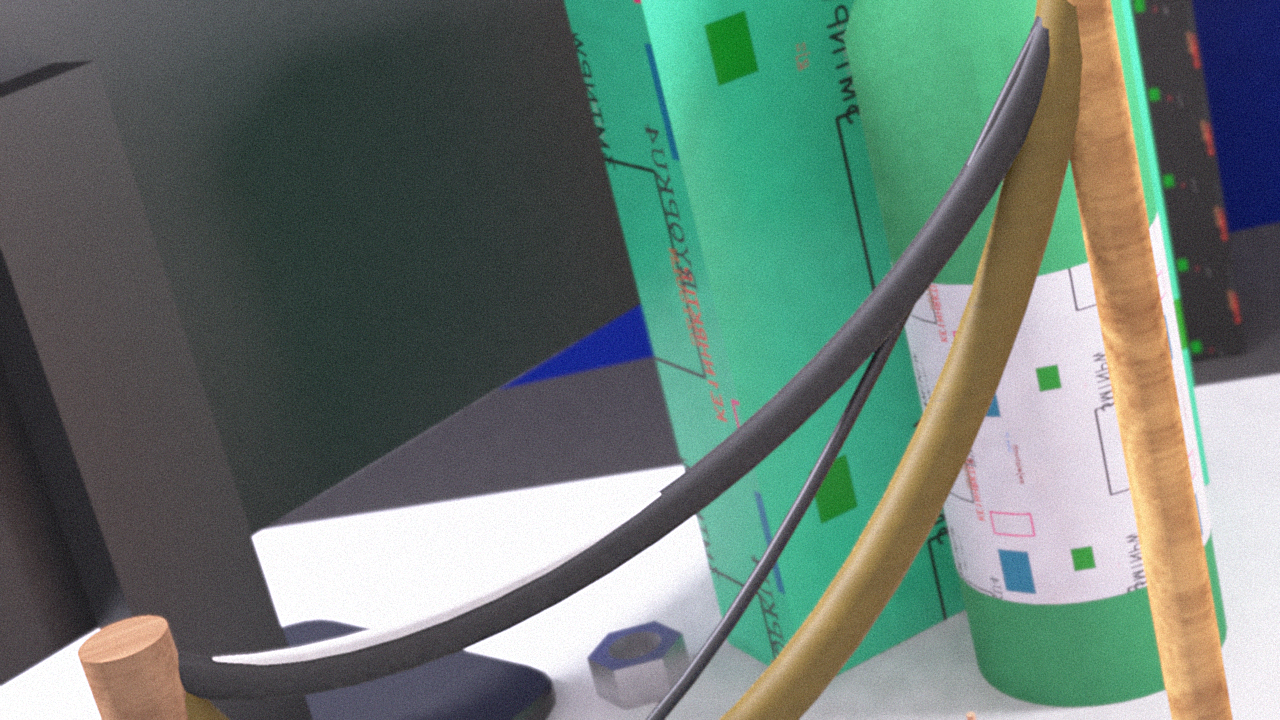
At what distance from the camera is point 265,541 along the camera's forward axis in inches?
42.21

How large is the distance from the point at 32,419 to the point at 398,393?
0.546 ft

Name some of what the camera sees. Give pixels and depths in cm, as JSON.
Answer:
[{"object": "nut", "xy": [638, 664], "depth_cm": 82.8}]

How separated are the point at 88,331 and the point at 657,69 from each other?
207 millimetres

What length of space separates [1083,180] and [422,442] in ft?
8.774

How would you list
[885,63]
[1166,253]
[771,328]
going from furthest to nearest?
[1166,253] → [771,328] → [885,63]

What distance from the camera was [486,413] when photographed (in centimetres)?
315.4

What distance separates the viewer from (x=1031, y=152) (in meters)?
0.459

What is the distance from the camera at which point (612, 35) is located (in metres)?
0.754

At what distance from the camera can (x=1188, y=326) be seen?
2710 mm

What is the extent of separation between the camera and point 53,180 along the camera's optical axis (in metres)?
0.733

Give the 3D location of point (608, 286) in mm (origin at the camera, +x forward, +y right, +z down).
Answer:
(962, -13, -31)

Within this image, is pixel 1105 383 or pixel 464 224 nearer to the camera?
pixel 1105 383

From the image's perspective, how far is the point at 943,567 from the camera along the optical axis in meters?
0.832

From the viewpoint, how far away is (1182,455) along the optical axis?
19.19 inches

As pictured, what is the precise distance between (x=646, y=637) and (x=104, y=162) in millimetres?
269

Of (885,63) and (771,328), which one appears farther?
(771,328)

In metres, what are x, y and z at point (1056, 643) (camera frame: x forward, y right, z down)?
(0.753, 0.139, 0.095)
